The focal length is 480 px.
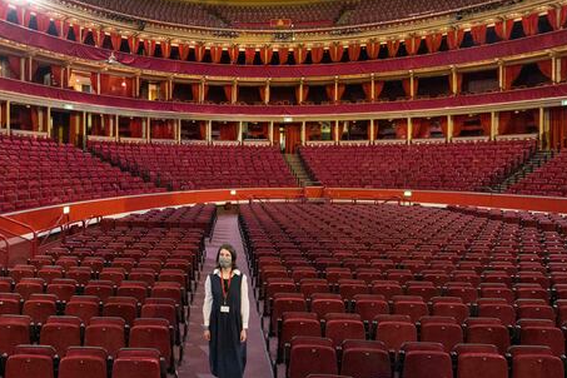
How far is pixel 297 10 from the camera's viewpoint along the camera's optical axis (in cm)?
3233

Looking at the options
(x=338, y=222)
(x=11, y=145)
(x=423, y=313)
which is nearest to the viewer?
(x=423, y=313)

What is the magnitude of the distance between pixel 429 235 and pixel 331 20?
929 inches

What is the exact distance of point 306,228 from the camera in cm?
1194

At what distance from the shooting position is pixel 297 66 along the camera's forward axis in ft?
99.0

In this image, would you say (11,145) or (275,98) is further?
(275,98)

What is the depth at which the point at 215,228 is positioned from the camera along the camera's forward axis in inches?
643

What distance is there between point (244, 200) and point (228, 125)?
8.90 meters

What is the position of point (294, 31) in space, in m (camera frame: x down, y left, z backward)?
(-9.94, -0.56, -30.38)

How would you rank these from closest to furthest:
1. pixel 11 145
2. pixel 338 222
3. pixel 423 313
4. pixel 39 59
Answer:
pixel 423 313, pixel 338 222, pixel 11 145, pixel 39 59

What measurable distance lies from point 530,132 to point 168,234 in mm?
22518

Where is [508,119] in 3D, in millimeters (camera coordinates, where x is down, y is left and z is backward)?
(-3620, -11268, -26837)

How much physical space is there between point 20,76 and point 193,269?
58.2 feet

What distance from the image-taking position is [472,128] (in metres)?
28.3

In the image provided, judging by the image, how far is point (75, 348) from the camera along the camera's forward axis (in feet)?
12.8

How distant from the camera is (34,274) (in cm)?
632

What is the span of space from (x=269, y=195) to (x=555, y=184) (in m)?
11.3

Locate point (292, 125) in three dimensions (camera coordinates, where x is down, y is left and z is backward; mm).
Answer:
(-4083, -389, -31102)

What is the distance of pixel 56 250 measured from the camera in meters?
8.10

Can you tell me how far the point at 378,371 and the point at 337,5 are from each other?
31363 millimetres

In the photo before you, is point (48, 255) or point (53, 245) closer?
point (48, 255)

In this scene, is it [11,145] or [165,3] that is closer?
[11,145]

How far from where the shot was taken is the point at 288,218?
553 inches
